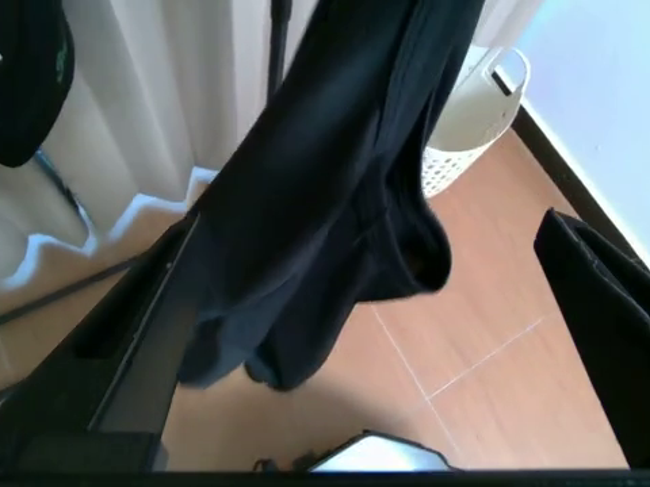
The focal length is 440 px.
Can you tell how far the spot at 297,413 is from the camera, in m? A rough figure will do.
Roughly 1.10 metres.
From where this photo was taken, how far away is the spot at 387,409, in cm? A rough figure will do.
About 113 centimetres.
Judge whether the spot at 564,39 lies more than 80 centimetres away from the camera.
Yes
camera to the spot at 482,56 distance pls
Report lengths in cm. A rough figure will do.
123 centimetres.
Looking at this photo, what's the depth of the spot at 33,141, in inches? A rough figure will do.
About 23 inches from the camera.
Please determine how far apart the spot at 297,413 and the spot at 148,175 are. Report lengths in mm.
I'd say 692 millimetres.
